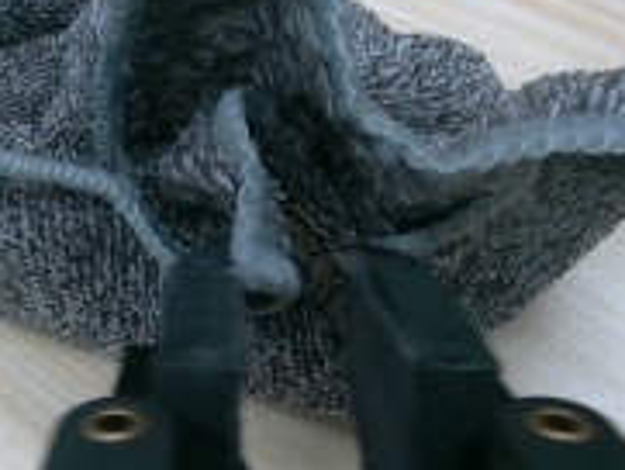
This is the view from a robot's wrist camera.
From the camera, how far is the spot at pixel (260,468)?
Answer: roughly 15.1 cm
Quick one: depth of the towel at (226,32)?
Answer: roughly 13.4 cm
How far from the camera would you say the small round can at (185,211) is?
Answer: I can't spot any small round can.
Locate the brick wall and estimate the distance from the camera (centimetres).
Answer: I don't see a brick wall.
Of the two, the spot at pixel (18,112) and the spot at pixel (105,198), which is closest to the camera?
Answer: the spot at pixel (105,198)
